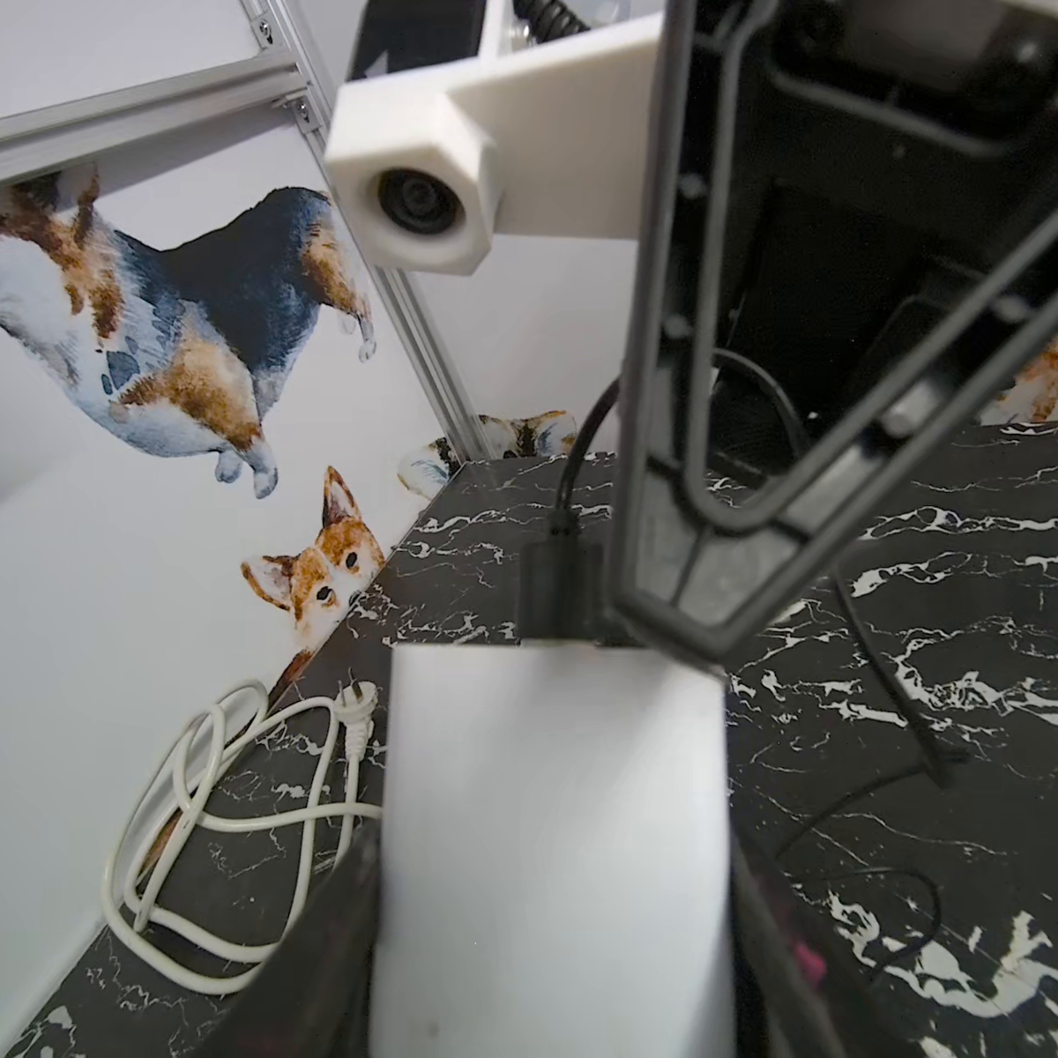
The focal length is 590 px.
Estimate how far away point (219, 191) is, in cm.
53.4
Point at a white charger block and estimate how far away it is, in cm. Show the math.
Pixel: (555, 802)
Edge pixels: (383, 850), (728, 850)
Size in pixels = 728 - 383 = 345 px
Real size ≈ 4.3 cm
Depth = focal length · real size / size in pixels = 590 · 4.3 / 345 = 7.4 cm
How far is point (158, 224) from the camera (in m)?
0.491
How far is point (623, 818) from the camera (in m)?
0.071
